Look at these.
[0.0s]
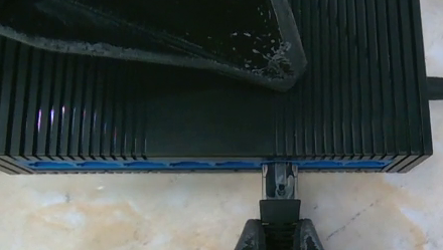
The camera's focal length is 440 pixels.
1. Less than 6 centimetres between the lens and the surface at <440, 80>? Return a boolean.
false
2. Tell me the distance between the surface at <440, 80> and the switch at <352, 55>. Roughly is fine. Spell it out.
four centimetres
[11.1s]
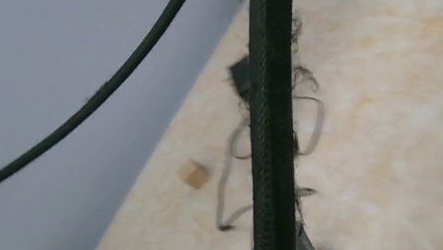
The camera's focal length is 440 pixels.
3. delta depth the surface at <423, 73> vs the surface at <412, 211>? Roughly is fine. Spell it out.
eight centimetres
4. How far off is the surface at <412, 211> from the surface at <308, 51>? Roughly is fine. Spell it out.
thirty-three centimetres
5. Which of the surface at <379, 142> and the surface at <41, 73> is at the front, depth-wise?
the surface at <379, 142>
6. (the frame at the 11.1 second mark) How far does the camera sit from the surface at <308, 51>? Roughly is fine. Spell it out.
sixty-six centimetres
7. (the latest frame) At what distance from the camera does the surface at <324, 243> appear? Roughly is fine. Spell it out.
forty-six centimetres
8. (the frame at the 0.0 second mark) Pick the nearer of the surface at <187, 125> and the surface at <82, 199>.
the surface at <187, 125>
